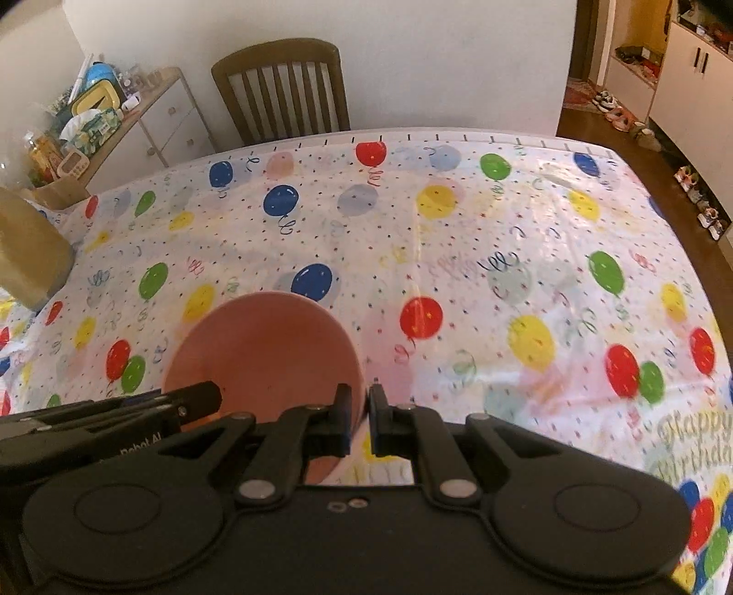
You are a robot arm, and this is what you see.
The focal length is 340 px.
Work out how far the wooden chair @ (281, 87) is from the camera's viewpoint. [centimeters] ~90.4 cm
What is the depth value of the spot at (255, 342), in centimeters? ~17.3 cm
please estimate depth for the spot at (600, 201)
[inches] ~12.8 in
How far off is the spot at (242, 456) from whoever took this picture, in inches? ~2.9 in
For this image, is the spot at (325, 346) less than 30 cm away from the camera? Yes
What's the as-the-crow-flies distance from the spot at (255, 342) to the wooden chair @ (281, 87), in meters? ~1.056 m
